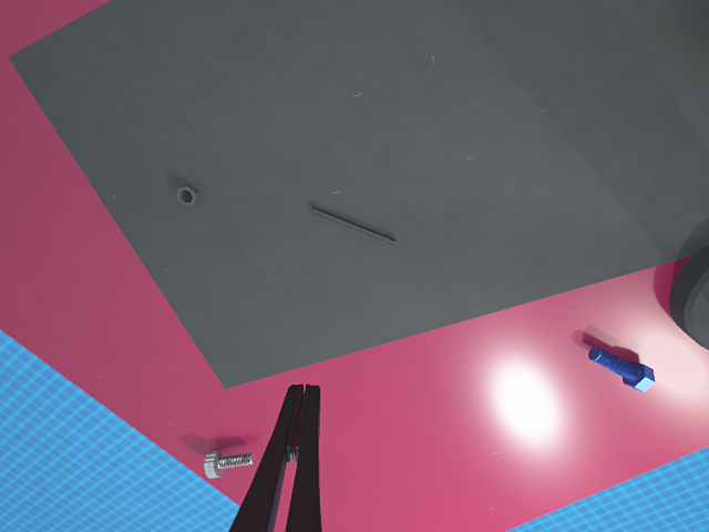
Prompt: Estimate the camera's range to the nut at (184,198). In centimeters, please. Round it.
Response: 29cm

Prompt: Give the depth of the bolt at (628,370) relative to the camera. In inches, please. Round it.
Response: 12in

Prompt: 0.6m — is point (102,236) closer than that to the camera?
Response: yep

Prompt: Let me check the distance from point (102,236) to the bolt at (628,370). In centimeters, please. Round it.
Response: 41cm

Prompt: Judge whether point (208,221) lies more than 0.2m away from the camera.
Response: yep

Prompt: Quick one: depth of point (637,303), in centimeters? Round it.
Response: 30cm

